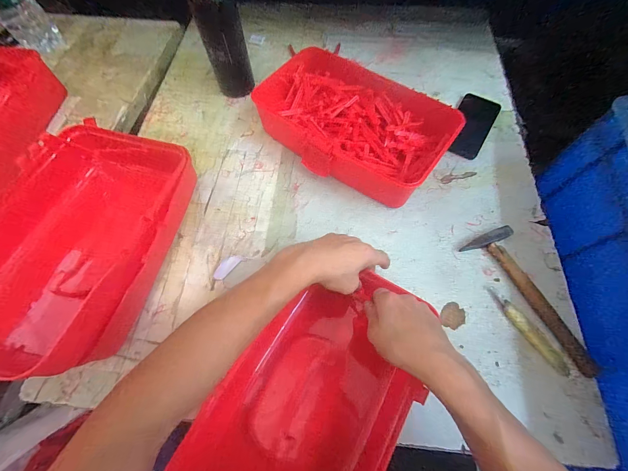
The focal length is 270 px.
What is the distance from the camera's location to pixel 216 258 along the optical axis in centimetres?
46.9

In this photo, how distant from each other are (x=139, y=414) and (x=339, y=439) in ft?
0.805

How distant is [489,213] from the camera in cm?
48.8

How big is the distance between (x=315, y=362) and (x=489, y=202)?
16.24 inches

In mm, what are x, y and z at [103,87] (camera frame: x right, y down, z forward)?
(-491, -346, 641)

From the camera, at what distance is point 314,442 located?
0.357 m

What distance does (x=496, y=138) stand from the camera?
1.836 ft

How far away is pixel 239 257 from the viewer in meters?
0.463

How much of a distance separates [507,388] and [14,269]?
71.4 cm

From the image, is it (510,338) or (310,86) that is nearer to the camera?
(510,338)

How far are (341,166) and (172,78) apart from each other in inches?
19.62

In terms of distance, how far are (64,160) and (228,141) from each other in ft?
0.887

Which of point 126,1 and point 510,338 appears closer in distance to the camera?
point 510,338

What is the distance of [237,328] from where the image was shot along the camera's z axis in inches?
11.00

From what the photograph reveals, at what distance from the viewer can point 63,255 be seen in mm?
452

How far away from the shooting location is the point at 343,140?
0.514m

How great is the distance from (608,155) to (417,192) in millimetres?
283

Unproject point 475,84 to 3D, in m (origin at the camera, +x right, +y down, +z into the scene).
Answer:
(0.367, -0.342, 0.623)

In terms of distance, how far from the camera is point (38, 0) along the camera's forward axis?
0.628m

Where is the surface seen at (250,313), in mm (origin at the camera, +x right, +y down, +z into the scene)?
(-66, 81, 285)

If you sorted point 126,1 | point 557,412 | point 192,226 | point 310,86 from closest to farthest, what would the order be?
point 557,412, point 192,226, point 310,86, point 126,1

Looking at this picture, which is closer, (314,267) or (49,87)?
(314,267)

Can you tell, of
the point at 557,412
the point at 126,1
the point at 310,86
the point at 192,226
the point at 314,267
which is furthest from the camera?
the point at 126,1
